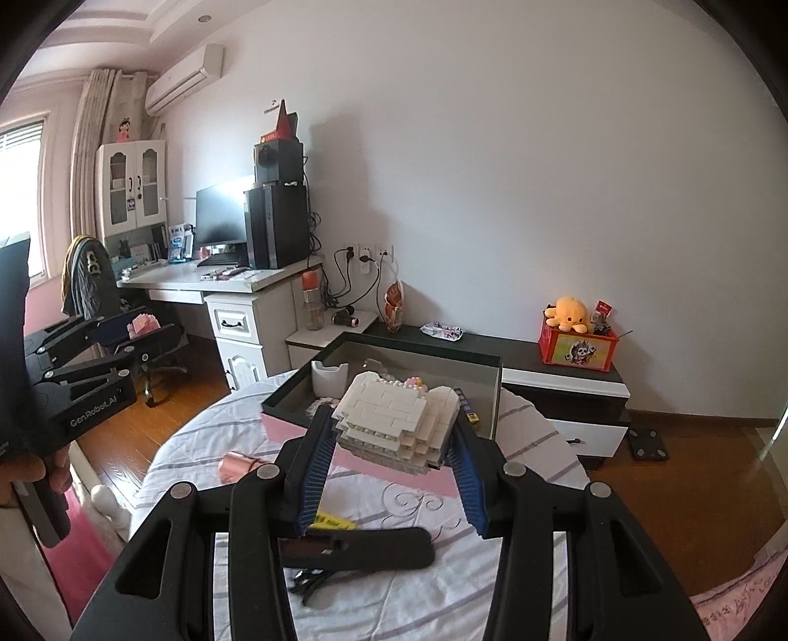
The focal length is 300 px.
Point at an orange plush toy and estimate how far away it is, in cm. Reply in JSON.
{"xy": [570, 314], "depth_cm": 103.9}
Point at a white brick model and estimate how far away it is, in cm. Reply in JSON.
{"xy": [392, 423], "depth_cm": 9.6}
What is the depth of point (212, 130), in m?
1.390
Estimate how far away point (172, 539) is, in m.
0.045
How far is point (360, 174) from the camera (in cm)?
127.1
